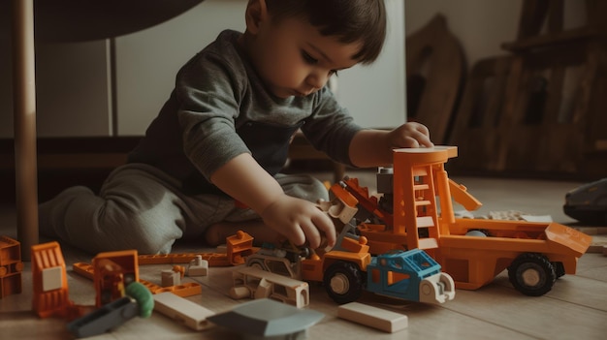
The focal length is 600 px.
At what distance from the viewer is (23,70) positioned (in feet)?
2.61

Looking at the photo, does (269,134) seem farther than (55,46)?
No

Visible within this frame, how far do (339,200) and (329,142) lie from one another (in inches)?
15.5

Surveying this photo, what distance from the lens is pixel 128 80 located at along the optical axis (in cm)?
148

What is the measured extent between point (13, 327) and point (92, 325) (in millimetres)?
97

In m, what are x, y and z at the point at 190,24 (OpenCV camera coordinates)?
(-0.28, -0.36, 1.48)

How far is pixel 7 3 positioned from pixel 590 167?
1.76 m

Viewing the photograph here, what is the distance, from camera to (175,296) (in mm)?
597

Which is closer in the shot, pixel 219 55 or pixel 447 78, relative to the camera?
pixel 219 55

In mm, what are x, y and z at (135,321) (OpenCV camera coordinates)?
(-156, 141, 558)

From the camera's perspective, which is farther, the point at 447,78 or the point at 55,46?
the point at 447,78

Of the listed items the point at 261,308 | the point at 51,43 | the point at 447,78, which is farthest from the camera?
the point at 447,78

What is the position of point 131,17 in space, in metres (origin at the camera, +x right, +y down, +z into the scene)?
(-0.36, -0.32, 1.27)

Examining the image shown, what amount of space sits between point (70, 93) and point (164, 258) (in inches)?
31.4

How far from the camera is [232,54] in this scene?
88cm

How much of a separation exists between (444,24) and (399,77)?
3.99 feet

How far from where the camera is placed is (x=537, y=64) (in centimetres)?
231

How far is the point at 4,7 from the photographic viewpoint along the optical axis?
3.60ft

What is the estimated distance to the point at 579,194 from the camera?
1084 millimetres

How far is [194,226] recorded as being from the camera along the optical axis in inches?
39.6

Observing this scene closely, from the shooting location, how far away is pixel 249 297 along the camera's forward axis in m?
0.64

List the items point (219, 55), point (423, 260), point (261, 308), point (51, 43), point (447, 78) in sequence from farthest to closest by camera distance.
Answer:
point (447, 78)
point (51, 43)
point (219, 55)
point (423, 260)
point (261, 308)

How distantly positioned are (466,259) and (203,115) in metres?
0.37
